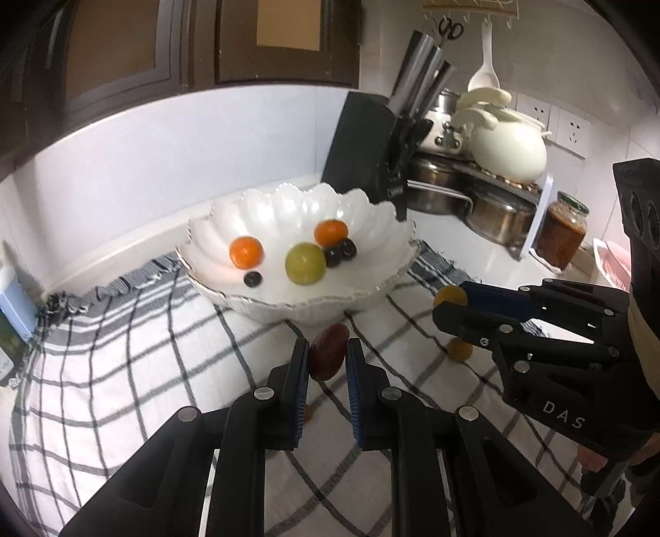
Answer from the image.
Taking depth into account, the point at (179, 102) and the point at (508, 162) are 53 centimetres apart.
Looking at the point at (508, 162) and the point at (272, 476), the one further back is the point at (508, 162).
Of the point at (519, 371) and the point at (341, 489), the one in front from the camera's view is the point at (519, 371).
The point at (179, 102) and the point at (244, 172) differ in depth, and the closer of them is the point at (179, 102).
